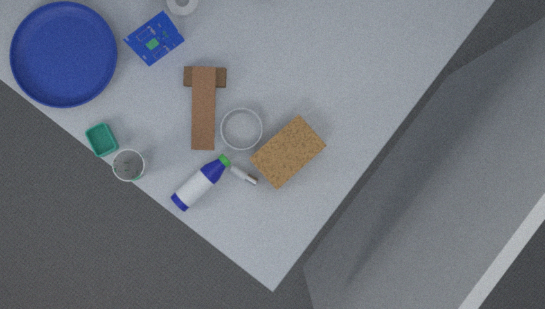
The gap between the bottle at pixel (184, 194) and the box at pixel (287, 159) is 0.04 meters.
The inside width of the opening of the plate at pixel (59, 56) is 0.23 meters.
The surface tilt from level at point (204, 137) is 9°.
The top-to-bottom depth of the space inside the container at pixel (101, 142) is 0.02 meters.
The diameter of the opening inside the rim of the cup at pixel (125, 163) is 0.06 meters.
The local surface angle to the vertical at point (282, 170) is 90°.
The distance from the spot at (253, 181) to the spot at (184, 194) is 0.15 meters.
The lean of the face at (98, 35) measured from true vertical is 88°.
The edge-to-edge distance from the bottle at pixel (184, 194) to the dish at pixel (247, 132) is 0.02 meters.
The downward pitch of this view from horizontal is 87°.
